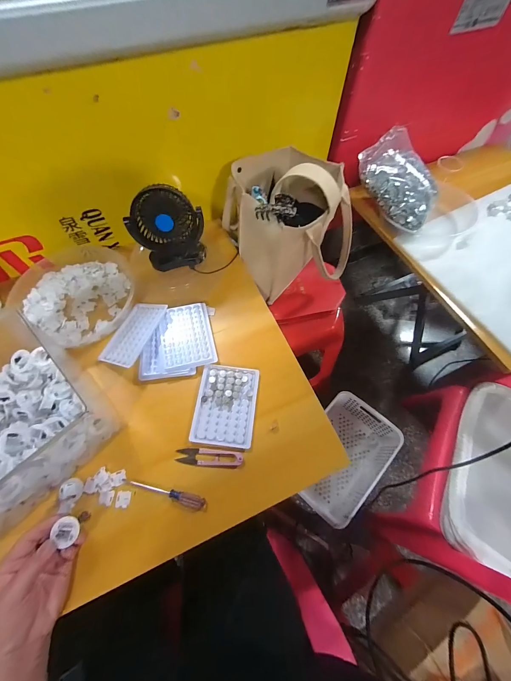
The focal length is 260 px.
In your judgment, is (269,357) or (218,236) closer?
(269,357)

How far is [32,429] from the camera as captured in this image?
0.384 metres

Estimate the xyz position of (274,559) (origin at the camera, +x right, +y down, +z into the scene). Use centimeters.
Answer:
(3.7, 41.5, 49.9)

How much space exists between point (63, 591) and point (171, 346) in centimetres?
34.7

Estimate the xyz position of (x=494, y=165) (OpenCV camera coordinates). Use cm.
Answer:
(75.6, -55.2, 83.3)

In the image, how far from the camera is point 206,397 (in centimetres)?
44.3

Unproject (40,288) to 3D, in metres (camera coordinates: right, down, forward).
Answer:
(-0.426, -0.103, 0.523)

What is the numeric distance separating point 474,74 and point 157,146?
853 mm

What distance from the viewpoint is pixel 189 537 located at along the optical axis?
14.34 inches

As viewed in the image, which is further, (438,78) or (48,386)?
(438,78)

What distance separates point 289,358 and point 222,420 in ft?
0.511

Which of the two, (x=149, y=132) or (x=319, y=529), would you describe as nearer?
(x=149, y=132)

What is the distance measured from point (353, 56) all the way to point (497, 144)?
712mm

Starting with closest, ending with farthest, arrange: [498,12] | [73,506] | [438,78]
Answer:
[73,506]
[498,12]
[438,78]

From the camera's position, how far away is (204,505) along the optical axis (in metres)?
0.378

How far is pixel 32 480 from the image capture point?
13.86 inches

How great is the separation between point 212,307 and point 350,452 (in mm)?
629

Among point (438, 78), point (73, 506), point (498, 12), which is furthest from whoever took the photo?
point (438, 78)

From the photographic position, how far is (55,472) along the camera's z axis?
0.354m

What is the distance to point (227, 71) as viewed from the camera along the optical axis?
1.855 ft

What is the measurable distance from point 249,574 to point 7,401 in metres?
0.502

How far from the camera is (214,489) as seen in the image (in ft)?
1.282

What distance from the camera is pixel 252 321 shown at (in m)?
0.519
